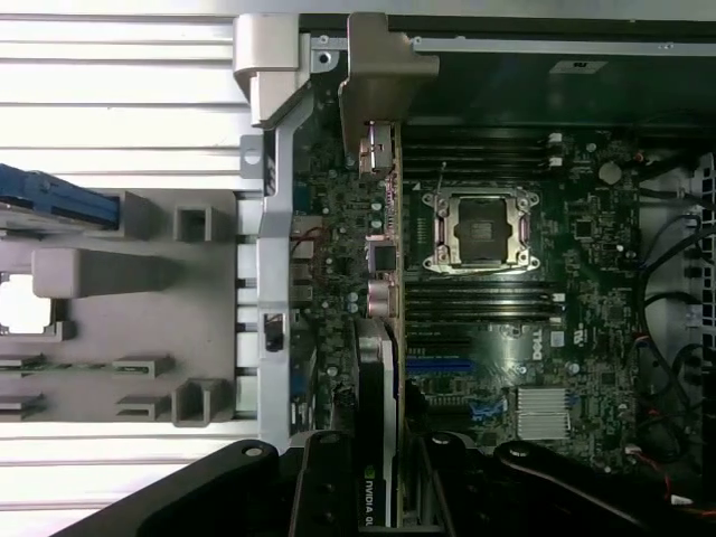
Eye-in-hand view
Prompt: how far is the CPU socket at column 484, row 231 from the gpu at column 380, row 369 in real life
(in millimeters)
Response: around 276 mm

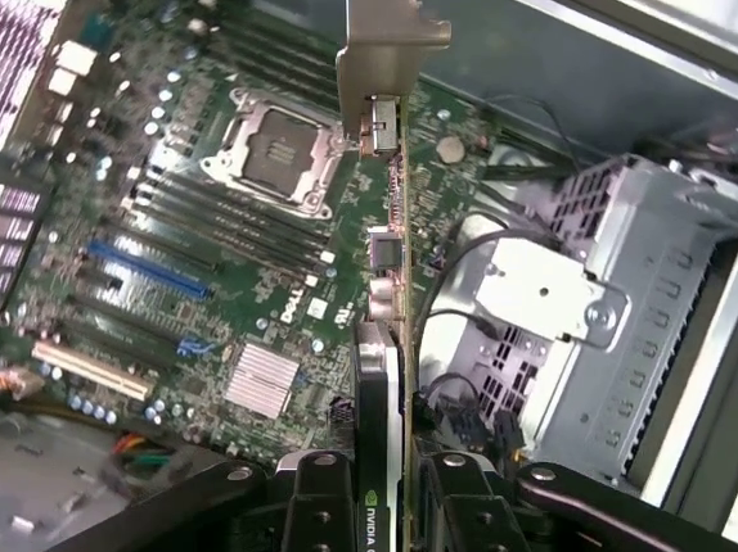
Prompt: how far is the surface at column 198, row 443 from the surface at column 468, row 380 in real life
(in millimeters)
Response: around 201 mm

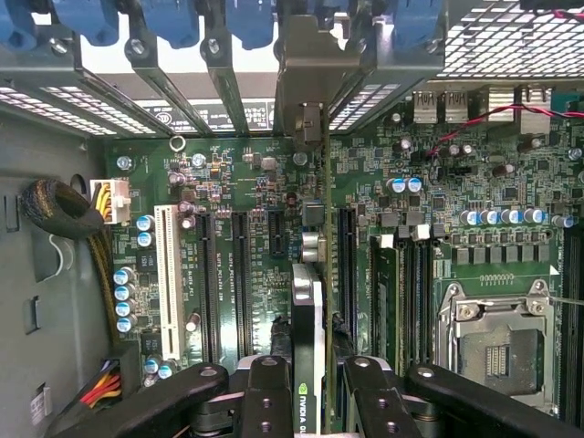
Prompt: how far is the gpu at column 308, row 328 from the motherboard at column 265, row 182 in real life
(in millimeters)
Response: around 100 mm

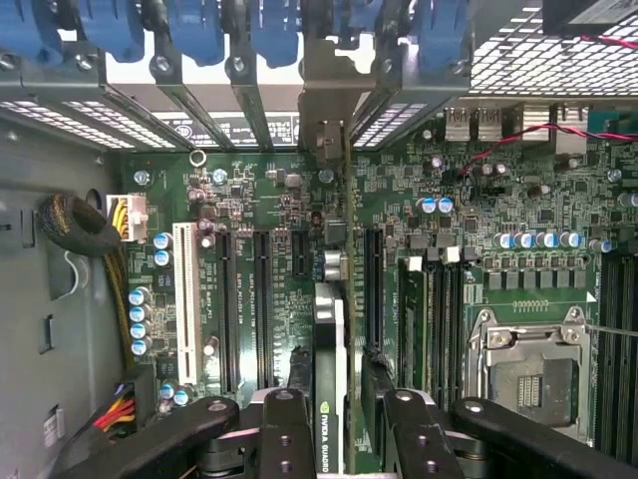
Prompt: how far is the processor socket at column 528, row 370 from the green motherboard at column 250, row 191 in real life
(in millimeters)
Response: around 194 mm

